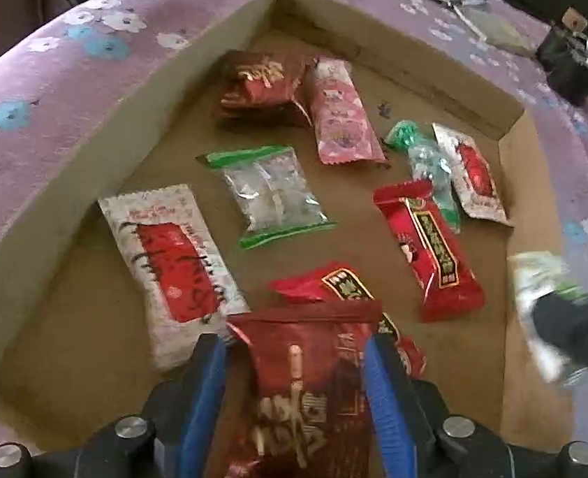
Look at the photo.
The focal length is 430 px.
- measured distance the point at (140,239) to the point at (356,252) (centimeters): 9.0
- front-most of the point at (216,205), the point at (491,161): point at (216,205)
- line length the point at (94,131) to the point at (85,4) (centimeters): 16.8
